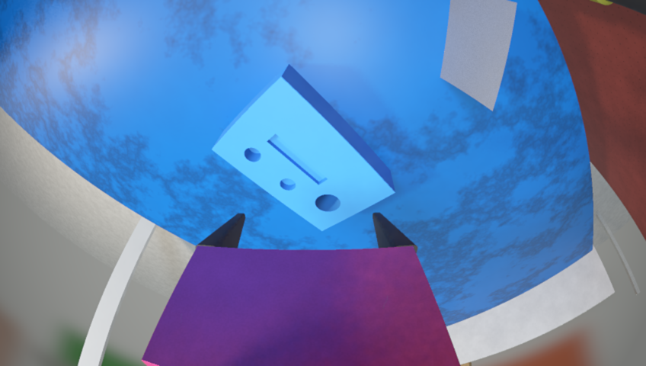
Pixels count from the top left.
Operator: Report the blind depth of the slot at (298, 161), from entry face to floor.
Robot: 6 millimetres.
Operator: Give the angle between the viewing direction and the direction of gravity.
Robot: 42°.
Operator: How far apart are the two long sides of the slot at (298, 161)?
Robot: 13 millimetres.
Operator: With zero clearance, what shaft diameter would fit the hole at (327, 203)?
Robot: 30 millimetres.
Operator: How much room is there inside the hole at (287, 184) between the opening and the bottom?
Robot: 9 millimetres.
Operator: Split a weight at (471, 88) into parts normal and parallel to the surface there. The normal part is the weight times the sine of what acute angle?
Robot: 18°.
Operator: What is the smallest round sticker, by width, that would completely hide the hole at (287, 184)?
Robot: 18 millimetres.
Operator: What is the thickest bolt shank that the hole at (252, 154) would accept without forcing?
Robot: 18 millimetres.
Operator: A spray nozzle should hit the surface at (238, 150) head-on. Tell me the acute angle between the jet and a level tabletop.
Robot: 90°.
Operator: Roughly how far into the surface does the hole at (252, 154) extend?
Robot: 15 millimetres.
